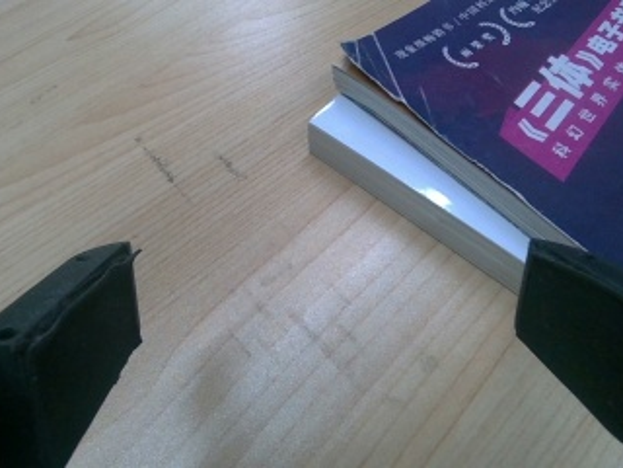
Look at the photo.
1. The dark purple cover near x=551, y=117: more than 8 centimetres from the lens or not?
Yes
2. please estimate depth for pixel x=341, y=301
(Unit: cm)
Around 14.0 centimetres
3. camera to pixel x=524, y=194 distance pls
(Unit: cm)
Around 12.6 centimetres
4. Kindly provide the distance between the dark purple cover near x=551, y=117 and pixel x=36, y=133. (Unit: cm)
Around 19.9 centimetres
